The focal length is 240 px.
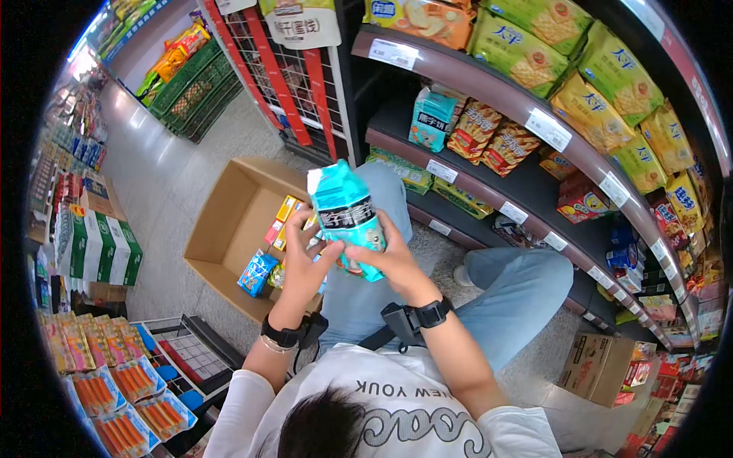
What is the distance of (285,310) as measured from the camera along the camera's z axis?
0.299 meters

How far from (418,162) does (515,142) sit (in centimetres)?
25.1

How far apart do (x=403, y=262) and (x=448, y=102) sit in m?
0.343

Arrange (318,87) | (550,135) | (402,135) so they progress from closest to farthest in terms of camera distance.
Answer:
(550,135)
(318,87)
(402,135)

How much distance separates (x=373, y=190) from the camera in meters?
0.433

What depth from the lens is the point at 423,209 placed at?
86.1cm

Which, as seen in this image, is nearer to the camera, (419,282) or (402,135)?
(419,282)

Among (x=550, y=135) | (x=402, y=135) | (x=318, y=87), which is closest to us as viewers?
(x=550, y=135)

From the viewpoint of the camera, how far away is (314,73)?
0.375m

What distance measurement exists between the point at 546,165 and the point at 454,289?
0.597 metres

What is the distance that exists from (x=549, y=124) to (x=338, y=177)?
0.322 m

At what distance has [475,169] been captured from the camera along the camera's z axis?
0.570 metres

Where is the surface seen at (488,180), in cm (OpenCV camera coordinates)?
(27.9, -12.8, 57.1)

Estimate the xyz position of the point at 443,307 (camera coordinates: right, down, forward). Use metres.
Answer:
(0.086, 0.112, 0.318)

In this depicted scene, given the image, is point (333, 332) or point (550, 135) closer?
point (550, 135)

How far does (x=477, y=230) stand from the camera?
2.644 ft

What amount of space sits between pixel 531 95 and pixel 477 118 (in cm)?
21.0

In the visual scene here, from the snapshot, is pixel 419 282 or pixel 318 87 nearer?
pixel 419 282

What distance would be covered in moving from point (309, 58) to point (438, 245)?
2.593ft

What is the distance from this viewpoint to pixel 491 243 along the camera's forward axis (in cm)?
79.6

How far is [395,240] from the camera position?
0.332 m

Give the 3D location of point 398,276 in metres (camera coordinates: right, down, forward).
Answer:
(0.021, 0.064, 0.314)

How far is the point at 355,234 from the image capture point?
297 millimetres
